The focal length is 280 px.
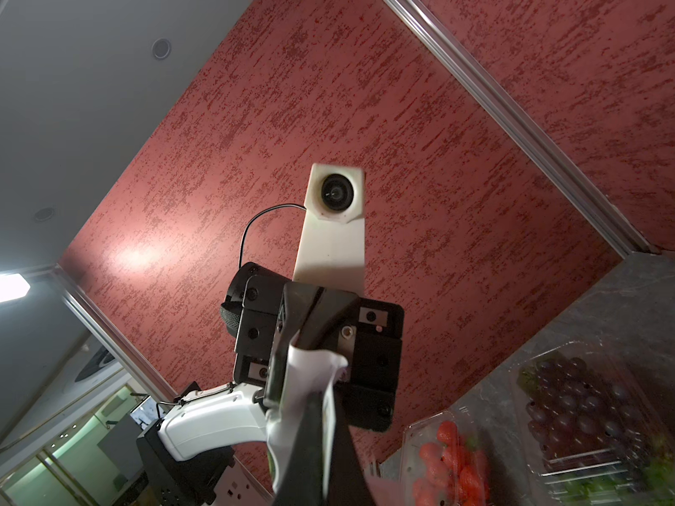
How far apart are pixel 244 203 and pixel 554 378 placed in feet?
2.168

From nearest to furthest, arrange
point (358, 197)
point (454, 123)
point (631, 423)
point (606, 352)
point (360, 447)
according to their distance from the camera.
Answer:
point (358, 197) < point (631, 423) < point (606, 352) < point (454, 123) < point (360, 447)

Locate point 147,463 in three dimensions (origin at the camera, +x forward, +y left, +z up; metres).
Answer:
(0.334, 0.233, -0.239)

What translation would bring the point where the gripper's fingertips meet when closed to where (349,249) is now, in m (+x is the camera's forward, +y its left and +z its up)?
(0.082, -0.013, 0.051)

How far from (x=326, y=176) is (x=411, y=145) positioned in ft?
1.742

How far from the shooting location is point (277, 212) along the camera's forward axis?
0.671 metres

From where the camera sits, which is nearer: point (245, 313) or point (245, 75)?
point (245, 313)

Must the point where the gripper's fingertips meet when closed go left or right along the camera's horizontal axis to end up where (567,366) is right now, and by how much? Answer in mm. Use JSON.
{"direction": "right", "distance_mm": 347}

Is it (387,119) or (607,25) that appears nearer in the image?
(607,25)

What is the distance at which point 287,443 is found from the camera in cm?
10.3

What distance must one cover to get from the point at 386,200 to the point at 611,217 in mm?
450

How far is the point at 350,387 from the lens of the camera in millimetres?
163

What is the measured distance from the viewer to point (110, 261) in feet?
2.312

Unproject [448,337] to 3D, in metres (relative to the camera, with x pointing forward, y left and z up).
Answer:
(0.691, -0.257, -0.185)

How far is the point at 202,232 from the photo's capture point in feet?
2.248

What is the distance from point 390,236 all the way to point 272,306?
52.2 centimetres

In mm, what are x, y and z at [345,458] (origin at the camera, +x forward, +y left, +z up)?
(69, -2, -46)

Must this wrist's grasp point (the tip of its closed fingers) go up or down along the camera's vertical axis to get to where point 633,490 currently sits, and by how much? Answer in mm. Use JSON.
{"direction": "down", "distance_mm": 190}

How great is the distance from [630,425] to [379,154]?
1.790 feet

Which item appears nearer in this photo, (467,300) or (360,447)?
(467,300)

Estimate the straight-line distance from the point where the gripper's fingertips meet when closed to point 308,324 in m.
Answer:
0.036

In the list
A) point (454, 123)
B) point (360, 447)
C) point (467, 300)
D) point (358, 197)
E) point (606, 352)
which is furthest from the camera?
point (360, 447)

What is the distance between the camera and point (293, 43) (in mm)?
625

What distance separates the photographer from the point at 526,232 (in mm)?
656

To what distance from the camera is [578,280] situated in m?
0.664

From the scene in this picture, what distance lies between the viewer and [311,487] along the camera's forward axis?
6.1 cm

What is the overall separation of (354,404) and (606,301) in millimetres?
655
